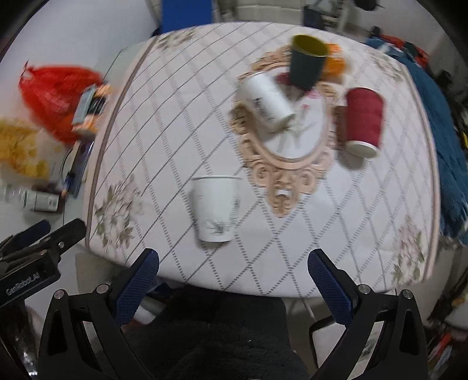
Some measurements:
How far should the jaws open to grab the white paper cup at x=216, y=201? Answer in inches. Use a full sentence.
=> The white paper cup at x=216, y=201 is approximately 2.5 inches in width.
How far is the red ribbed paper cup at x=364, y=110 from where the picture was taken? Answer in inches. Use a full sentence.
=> The distance from the camera to the red ribbed paper cup at x=364, y=110 comes out to 8.0 inches.
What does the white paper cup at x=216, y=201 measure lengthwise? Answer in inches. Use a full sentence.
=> At its longest, the white paper cup at x=216, y=201 measures roughly 3.5 inches.
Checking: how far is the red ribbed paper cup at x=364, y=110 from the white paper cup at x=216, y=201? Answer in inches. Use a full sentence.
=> The 3D distance between the red ribbed paper cup at x=364, y=110 and the white paper cup at x=216, y=201 comes to 10.8 inches.
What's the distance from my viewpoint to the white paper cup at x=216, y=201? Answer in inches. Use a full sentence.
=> Judging by eye, the white paper cup at x=216, y=201 is 9.2 inches from the camera.
